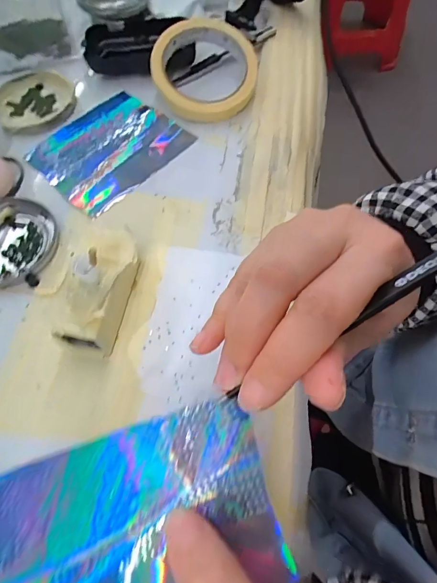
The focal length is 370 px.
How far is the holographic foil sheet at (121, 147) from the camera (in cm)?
33.3
